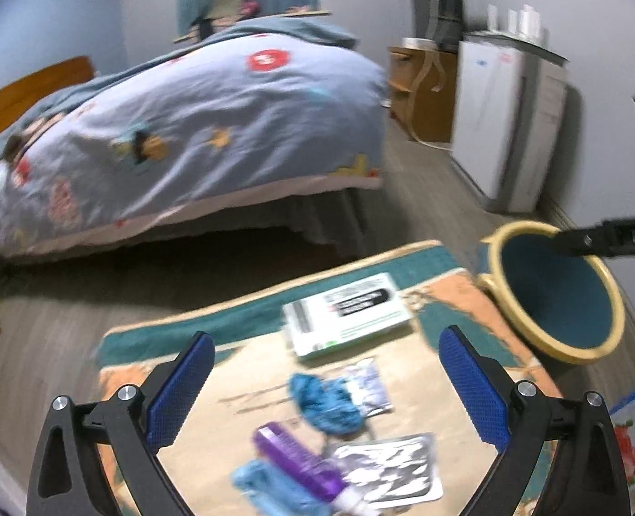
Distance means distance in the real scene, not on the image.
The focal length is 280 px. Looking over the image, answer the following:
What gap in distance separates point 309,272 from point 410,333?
41.6 centimetres

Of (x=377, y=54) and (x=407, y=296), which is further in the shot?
(x=377, y=54)

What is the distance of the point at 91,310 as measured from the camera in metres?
0.633

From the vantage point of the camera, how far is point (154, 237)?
2.011ft

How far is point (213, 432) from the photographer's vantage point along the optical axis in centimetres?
22.8

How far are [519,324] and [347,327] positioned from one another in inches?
7.86

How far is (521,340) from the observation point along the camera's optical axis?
0.256 metres

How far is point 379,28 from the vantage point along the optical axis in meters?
2.060

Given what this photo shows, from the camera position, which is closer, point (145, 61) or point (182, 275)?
point (182, 275)

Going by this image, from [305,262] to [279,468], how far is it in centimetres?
56.0

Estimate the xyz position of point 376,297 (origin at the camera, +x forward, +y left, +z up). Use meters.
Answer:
(0.310, -0.067, -0.044)

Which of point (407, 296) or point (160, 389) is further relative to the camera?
point (407, 296)

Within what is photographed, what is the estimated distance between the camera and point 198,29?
1.908m

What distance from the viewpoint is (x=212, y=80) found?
40.7cm

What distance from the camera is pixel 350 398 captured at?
0.231m

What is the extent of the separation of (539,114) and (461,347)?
910 millimetres

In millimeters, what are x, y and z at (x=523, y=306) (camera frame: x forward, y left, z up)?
(450, -417, -101)

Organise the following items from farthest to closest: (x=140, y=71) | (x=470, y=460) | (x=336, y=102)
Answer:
(x=140, y=71) > (x=336, y=102) > (x=470, y=460)

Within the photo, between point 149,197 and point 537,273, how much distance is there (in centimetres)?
77.0

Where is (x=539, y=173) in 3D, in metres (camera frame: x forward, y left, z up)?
(0.705, -0.760, 0.290)

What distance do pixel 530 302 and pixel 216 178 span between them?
644mm

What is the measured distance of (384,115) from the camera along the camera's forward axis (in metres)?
0.411

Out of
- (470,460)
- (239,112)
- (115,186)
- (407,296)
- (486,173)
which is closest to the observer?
(470,460)
